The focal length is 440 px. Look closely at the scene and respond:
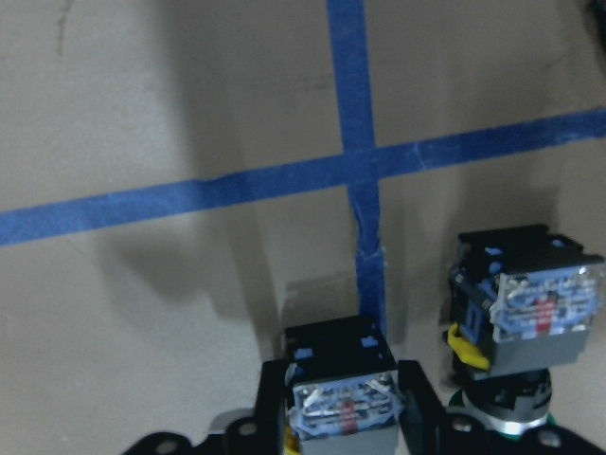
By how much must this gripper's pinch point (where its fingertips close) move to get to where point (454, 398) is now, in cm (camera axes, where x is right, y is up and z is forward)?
(4.7, -1.0, 1.6)

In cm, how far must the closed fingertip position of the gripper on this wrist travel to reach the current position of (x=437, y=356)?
4.3

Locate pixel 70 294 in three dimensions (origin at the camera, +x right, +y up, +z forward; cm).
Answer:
(-7.3, -2.0, 13.7)

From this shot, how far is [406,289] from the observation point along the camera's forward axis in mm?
158

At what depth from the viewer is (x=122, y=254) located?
134mm

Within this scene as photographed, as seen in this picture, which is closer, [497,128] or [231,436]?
[231,436]

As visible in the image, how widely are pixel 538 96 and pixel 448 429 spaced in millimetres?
101

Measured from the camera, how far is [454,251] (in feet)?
0.507

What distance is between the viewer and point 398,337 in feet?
0.547

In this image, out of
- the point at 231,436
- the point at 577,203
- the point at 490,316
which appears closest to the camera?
the point at 231,436

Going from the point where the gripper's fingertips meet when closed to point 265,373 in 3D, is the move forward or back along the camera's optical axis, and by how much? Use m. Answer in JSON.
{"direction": "back", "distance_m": 0.020}

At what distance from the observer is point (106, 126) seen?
118 mm

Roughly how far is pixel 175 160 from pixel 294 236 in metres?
0.043

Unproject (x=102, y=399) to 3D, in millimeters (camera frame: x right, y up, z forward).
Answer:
(-72, -60, 156)

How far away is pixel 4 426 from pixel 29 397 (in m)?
0.016

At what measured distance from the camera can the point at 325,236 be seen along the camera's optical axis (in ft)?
0.469

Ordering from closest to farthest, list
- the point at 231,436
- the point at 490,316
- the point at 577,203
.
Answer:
1. the point at 231,436
2. the point at 490,316
3. the point at 577,203

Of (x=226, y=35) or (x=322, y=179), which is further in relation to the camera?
(x=322, y=179)

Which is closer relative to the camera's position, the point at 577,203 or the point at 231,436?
the point at 231,436

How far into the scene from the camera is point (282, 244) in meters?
0.142

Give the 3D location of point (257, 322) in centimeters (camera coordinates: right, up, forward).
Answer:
(-1.7, -3.2, 15.3)

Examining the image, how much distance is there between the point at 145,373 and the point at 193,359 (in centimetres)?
1.7

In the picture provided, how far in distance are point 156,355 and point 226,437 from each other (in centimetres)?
5.7

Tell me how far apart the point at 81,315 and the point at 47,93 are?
6.9 centimetres

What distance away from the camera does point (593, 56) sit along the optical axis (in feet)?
0.432

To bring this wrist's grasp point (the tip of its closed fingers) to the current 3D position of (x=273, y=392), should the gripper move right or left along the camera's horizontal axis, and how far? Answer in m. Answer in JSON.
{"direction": "left", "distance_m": 0.022}

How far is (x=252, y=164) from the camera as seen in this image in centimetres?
12.9
